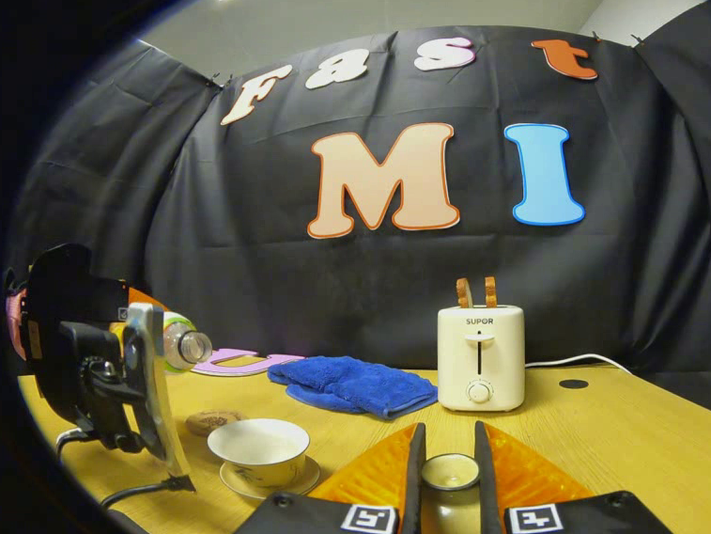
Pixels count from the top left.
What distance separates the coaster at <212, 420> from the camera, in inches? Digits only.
14.1

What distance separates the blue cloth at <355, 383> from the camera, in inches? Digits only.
18.7

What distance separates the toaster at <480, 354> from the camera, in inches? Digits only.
14.8

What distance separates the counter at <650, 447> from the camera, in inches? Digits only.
5.7

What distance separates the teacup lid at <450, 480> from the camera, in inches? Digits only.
3.6

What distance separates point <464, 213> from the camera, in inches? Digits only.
26.6

